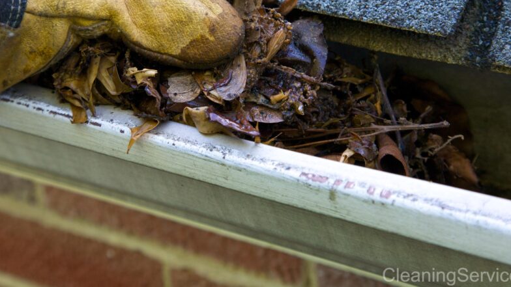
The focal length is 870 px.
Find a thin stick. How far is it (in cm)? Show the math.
Position in the image: (375, 133)
Endpoints: (287, 148), (448, 122)
Size in the image = √((448 - 287)² + (148 - 122)²) = 163 px
True size ≈ 9.7 cm
Distance from the camera = focal length · true size / size in the image = 870 · 9.7 / 163 = 51.8 cm
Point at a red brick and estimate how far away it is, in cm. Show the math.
Position in the image: (177, 235)
Endpoints: (47, 195), (301, 273)
Size in the image = √((301 - 47)² + (273 - 195)²) = 266 px
True size ≈ 19.8 cm
Distance from the camera = focal length · true size / size in the image = 870 · 19.8 / 266 = 64.8 cm
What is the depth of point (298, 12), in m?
0.555
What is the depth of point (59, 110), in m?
0.529
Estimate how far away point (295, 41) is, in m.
0.537
